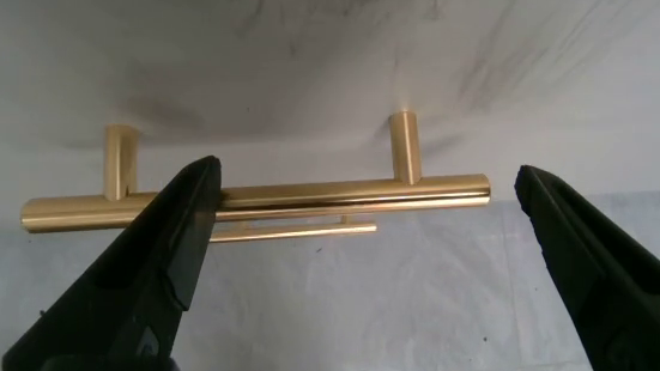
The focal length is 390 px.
- estimated depth of the spot at pixel (521, 267): 53.7 centimetres.
- estimated depth of the spot at pixel (634, 210): 56.3 centimetres.
- estimated depth of the spot at pixel (224, 345): 50.6 centimetres.
- estimated depth of the spot at pixel (30, 280): 51.9 centimetres.
- estimated depth of the spot at pixel (459, 347): 51.2 centimetres.
- estimated depth of the spot at pixel (496, 346): 51.4 centimetres.
- the spot at pixel (331, 259) camera range: 52.9 centimetres.
